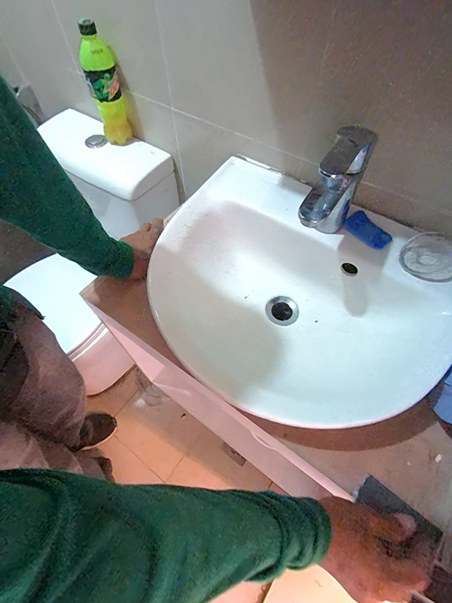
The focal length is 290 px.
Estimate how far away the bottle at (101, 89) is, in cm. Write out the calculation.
Edge pixels: (83, 18), (126, 143)
Actual size ≈ 28.7 cm
Size in pixels = √((126 − 83)² + (143 − 18)²) = 132 px
Distance from the camera = focal length × actual size / size in pixels = 290 × 28.7 / 132 = 63.1 cm
